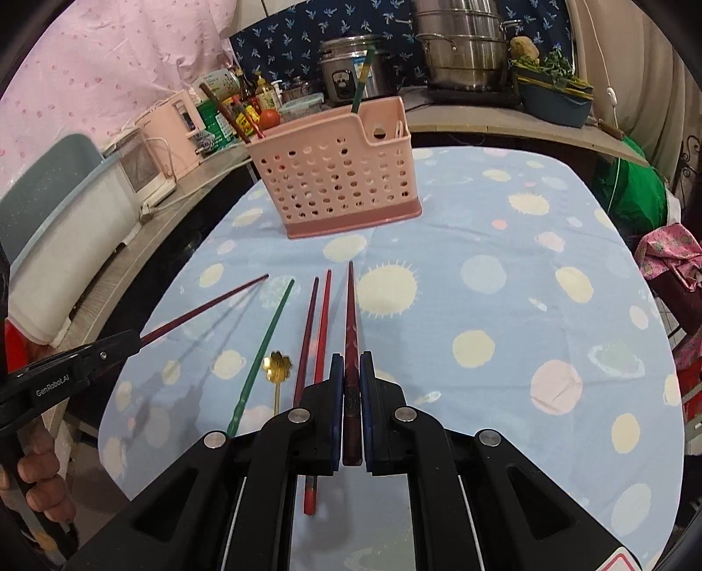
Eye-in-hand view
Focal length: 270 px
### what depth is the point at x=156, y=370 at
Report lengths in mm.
Somewhere near 270 mm.

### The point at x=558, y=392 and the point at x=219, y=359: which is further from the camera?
It's the point at x=219, y=359.

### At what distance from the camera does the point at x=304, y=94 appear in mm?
It's roughly 852 mm from the lens.

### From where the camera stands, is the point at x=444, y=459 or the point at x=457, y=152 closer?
The point at x=444, y=459 is nearer the lens.

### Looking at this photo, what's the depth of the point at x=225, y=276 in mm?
I'd say 352 mm.

